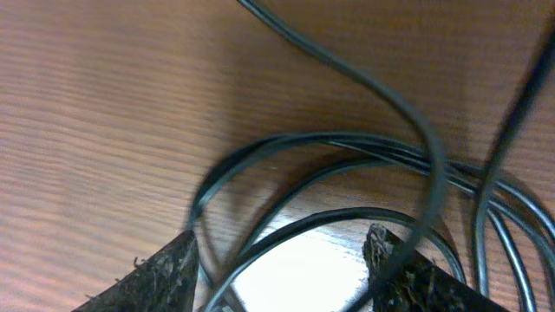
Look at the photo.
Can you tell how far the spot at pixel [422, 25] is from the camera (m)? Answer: approx. 0.114 m
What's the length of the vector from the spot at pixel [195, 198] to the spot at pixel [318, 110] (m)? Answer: approx. 0.071 m
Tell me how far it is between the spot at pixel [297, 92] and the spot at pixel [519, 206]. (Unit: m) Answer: approx. 0.103 m
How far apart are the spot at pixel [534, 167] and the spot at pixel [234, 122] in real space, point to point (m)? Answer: approx. 0.126 m
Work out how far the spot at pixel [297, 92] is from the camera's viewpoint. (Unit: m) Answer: approx. 0.125 m
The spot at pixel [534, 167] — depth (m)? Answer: approx. 0.112 m
